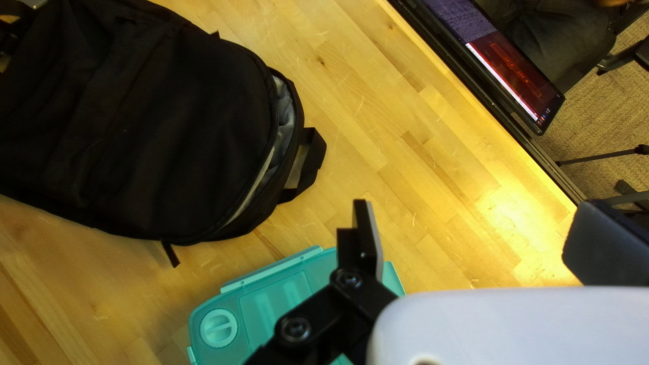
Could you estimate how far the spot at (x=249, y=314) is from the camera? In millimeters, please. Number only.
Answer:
415
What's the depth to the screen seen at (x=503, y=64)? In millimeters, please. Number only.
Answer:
623
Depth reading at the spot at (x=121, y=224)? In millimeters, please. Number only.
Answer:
453
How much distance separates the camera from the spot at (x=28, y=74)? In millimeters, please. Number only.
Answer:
431
